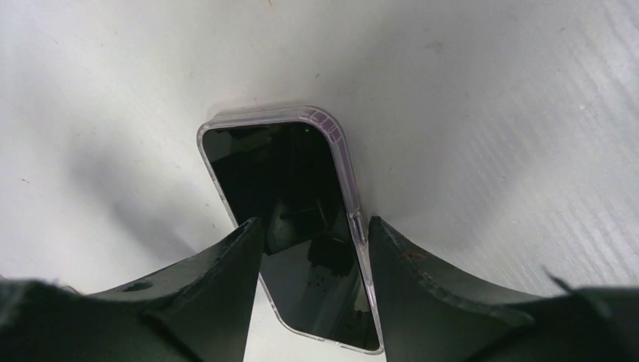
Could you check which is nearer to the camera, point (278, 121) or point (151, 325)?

Point (151, 325).

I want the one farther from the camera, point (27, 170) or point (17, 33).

Point (27, 170).

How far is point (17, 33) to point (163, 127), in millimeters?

About 115 millimetres.

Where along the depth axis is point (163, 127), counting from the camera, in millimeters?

About 186 millimetres.

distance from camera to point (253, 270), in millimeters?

About 123 millimetres.

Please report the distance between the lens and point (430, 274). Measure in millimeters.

About 82 millimetres.

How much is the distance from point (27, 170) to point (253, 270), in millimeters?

About 320 millimetres.

